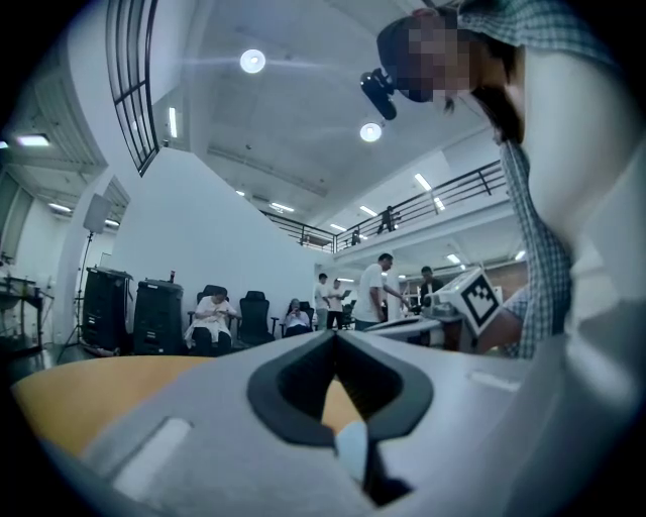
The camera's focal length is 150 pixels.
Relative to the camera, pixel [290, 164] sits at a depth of 15 feet.
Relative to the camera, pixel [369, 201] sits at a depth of 19 feet.
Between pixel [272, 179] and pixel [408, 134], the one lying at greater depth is pixel [272, 179].
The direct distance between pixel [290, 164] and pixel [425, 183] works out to 16 feet.
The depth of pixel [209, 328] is 5 feet.
